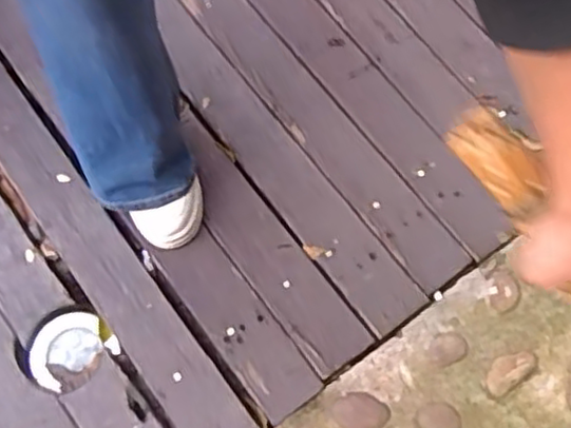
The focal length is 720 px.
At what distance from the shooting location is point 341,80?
110.5 cm

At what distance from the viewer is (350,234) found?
1.009 meters

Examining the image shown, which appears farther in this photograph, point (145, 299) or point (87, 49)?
point (145, 299)

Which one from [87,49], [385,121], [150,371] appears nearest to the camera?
[87,49]

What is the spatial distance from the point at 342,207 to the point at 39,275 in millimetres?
431

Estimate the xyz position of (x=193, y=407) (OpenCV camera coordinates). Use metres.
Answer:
(-0.118, 0.249, 0.936)

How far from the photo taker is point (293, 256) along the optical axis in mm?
1003

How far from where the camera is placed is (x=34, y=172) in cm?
106.9

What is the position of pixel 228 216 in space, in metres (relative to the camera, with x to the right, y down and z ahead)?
(-0.080, 0.004, 1.029)

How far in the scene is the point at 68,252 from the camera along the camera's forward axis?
3.377ft

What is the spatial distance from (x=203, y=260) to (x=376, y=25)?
46.0 centimetres

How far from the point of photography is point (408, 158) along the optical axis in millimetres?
1062

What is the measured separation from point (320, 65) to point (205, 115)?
0.635ft

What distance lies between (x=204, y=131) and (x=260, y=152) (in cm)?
9.1

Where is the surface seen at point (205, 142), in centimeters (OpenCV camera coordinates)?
(-11.8, -10.5, 107.0)

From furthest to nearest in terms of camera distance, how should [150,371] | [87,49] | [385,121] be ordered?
[385,121] → [150,371] → [87,49]

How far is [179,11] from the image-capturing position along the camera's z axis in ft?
3.756

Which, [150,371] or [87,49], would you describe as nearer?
[87,49]

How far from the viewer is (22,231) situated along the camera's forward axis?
104.3cm

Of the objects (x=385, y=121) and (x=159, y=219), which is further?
(x=385, y=121)

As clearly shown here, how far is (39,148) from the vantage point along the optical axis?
1.080 metres

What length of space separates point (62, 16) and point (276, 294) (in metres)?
0.469

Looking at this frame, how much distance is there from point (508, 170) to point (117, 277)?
0.689 m
